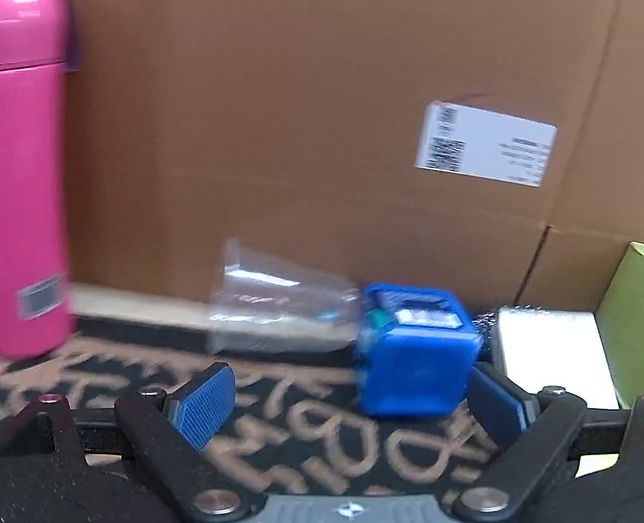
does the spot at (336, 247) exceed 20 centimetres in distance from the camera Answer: yes
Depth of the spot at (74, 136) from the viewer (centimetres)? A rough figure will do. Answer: 24 centimetres
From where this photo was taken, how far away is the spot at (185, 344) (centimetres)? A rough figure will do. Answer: 26 centimetres
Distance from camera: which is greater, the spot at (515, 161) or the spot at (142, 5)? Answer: the spot at (515, 161)
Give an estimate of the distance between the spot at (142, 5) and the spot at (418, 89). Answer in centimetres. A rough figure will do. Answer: 16 centimetres
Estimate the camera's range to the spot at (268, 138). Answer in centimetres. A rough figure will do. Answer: 24 centimetres
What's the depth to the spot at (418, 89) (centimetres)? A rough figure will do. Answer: 23 centimetres
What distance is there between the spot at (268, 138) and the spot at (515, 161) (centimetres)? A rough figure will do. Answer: 15 centimetres
